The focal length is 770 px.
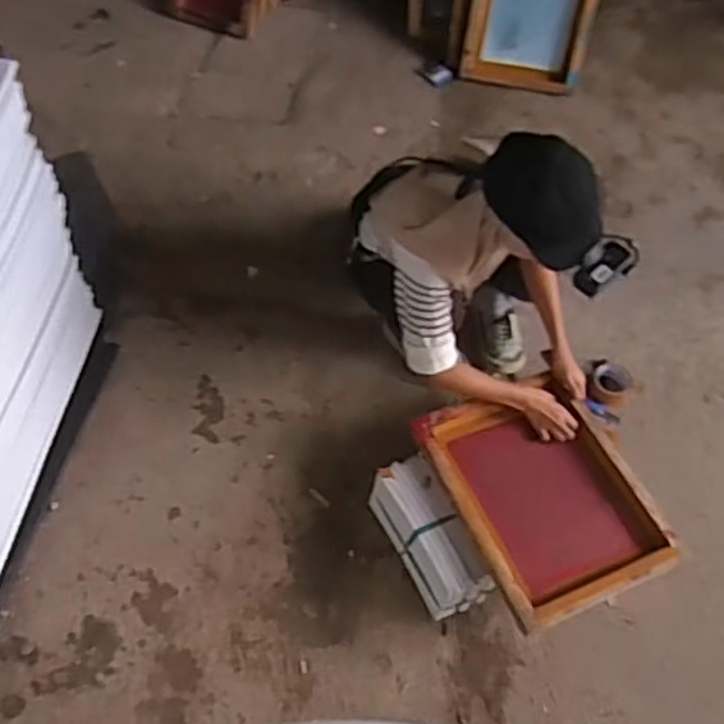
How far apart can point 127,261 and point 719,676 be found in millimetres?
1573

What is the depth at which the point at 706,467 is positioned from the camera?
5.430 feet

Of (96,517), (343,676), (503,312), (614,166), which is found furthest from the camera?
(614,166)

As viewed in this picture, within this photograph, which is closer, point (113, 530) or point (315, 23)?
point (113, 530)

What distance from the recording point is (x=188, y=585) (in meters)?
1.469

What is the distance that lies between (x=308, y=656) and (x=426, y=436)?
0.458 metres

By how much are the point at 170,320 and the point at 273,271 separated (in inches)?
10.61

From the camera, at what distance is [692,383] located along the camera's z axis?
5.690 ft

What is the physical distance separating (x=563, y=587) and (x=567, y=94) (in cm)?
136.7

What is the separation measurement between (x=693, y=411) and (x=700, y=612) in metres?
0.455

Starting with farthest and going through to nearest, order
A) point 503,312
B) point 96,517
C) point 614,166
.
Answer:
1. point 614,166
2. point 503,312
3. point 96,517

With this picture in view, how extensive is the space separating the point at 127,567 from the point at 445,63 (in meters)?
1.604

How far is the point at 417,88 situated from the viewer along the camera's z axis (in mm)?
2173

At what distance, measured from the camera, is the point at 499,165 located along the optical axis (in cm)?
116.7

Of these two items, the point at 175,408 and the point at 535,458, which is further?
the point at 175,408

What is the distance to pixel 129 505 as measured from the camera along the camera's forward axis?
1550mm

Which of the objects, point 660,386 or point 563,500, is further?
point 660,386

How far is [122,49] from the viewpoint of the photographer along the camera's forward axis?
7.457 ft

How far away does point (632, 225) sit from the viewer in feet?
6.780

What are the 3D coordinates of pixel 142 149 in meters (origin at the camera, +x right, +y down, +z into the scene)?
(-0.598, -0.581, 2.104)

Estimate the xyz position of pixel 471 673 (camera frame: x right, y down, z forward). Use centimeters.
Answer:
(19.6, 55.9, 138.6)

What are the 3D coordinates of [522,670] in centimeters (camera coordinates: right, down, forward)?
(28.7, 55.3, 138.1)

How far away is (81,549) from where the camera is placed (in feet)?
4.911
